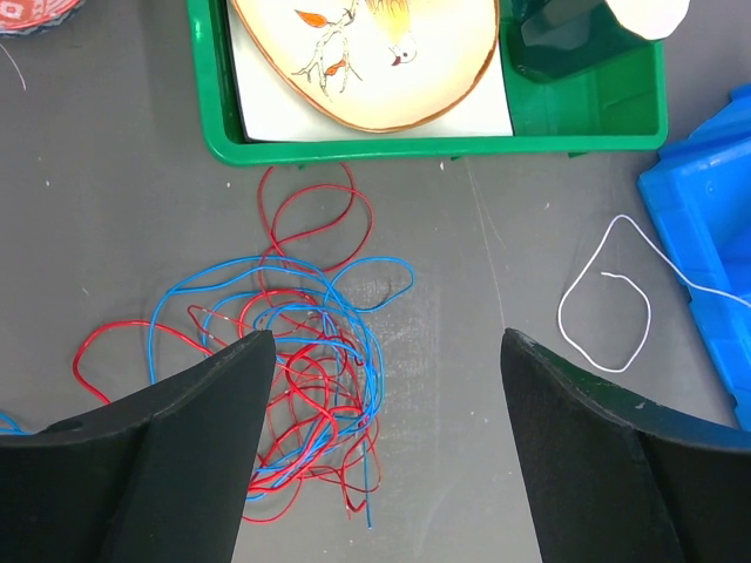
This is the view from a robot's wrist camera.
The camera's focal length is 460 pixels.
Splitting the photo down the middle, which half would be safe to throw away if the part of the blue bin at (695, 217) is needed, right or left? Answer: left
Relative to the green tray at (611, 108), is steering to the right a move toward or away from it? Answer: toward
